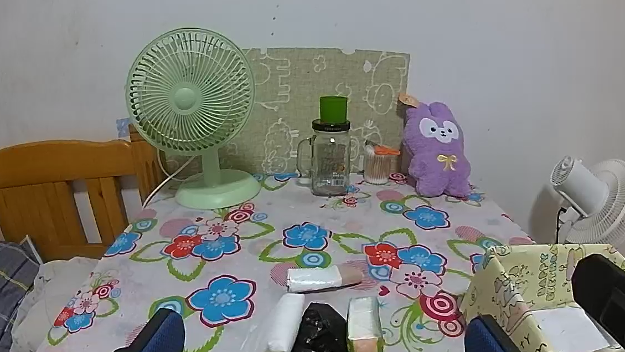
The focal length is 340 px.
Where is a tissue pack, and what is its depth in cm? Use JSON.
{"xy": [365, 336], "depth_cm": 23.7}
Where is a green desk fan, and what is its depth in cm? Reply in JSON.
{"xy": [191, 115], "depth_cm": 49.5}
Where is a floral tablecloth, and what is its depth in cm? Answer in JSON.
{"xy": [230, 253], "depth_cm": 48.0}
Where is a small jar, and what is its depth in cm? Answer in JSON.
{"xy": [377, 165], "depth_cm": 71.6}
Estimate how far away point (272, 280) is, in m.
0.428
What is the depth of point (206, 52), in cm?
45.9
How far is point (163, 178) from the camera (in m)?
0.740
